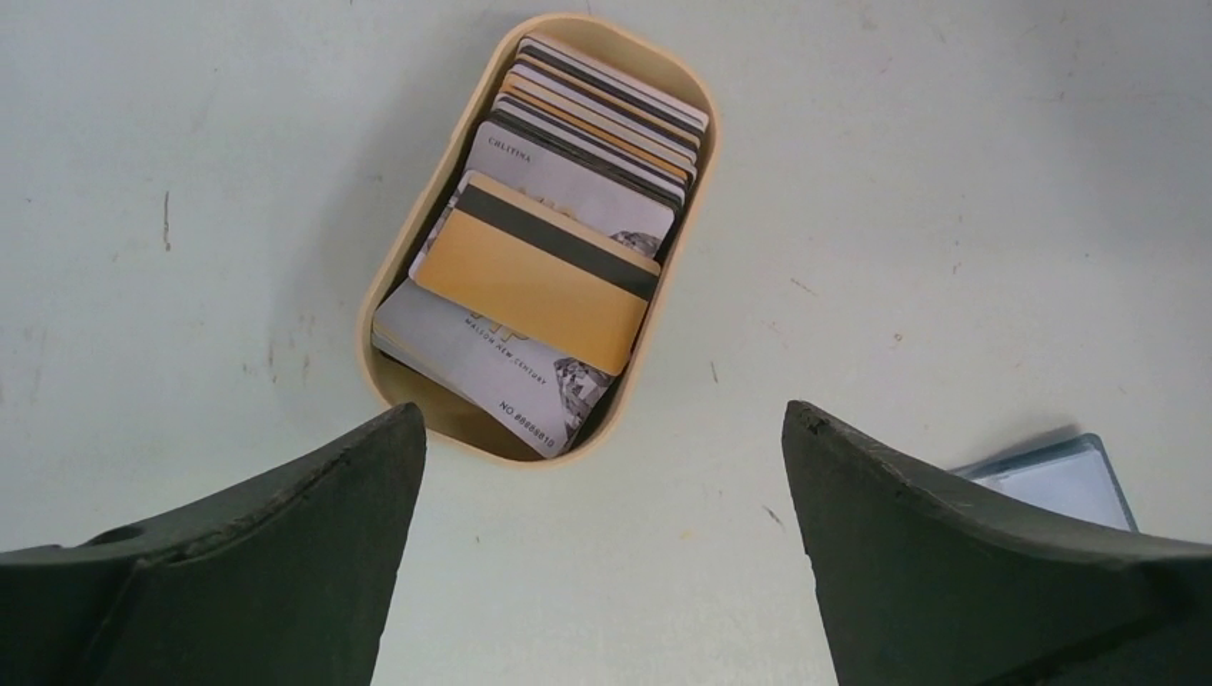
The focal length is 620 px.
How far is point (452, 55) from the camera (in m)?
0.291
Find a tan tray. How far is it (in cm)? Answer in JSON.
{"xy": [460, 422], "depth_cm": 22.9}
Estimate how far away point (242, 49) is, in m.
0.269
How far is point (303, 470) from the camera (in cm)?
10.1
